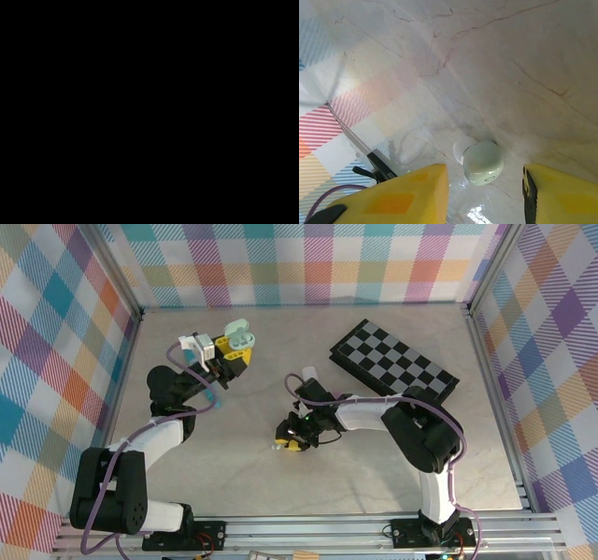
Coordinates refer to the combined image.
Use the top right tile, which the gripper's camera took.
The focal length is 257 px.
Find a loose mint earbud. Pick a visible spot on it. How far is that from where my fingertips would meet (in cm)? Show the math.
Where the fingertips would meet: pixel (485, 176), depth ≈ 9.3 cm
Loose mint earbud: pixel (483, 162), depth ≈ 10.1 cm
Ahead = object depth − fingertip depth = 10.1 − 9.3 = 0.8 cm
Right of the fingertips ≈ -0.1 cm
Down from the fingertips ≈ -0.3 cm
Distance = √(ahead² + right² + down²) = √(0.8² + (-0.1)² + (-0.3)²) = 0.9 cm
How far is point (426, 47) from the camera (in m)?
0.100
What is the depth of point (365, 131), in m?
0.351
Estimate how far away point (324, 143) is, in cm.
57.6
